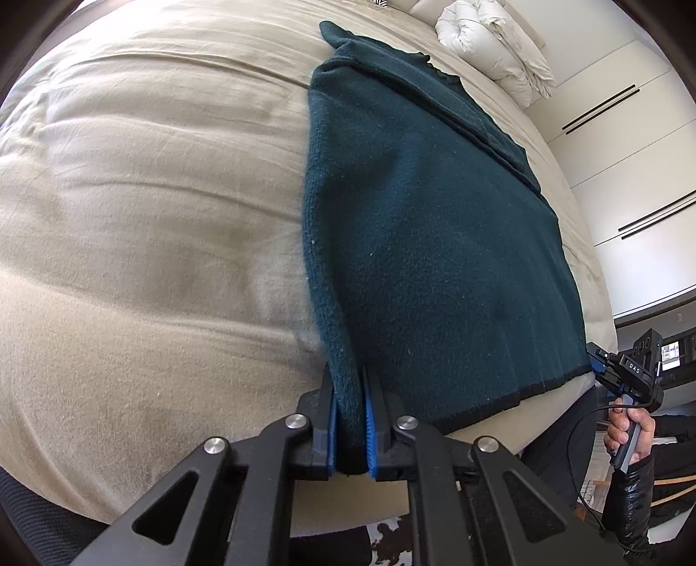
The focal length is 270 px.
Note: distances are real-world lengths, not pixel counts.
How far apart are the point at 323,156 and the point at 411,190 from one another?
0.230 feet

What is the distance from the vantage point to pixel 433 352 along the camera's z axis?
146 millimetres

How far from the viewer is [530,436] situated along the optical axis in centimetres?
19.4

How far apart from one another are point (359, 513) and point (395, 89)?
375 mm

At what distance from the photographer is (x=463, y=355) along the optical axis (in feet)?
0.52

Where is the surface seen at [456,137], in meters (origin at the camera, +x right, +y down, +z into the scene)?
(0.137, -0.207, 0.270)

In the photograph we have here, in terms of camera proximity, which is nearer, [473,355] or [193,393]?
[193,393]

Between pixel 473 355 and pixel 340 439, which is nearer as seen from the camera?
pixel 340 439

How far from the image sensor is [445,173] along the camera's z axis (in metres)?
0.22

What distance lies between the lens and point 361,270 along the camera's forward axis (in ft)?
0.45

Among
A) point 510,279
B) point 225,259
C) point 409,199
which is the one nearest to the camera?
point 225,259

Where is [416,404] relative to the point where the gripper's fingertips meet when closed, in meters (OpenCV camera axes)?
(0.037, 0.020, 0.000)

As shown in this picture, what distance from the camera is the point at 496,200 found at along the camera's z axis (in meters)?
0.26

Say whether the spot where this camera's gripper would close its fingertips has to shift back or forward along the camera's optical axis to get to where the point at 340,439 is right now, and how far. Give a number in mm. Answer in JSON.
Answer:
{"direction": "back", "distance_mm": 40}

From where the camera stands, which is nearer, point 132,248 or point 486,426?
point 132,248

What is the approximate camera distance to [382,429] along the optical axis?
0.07 m

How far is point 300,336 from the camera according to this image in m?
0.12

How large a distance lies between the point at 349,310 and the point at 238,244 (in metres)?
0.06

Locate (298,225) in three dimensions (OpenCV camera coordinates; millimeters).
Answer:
(-25, -38, 130)

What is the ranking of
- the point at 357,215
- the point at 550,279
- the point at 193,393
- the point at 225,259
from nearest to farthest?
the point at 193,393
the point at 225,259
the point at 357,215
the point at 550,279

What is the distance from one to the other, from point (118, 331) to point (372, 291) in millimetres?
120

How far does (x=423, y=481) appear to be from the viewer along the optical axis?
0.05m

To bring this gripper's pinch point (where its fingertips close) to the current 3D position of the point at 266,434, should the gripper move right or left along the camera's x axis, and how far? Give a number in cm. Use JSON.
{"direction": "left", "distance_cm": 2.4}

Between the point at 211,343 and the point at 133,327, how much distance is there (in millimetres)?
34

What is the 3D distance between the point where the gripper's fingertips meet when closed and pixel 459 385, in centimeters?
7.3

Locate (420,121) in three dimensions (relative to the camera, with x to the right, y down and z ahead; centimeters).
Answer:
(7.8, -19.4, 23.3)

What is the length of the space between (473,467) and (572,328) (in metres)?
0.38
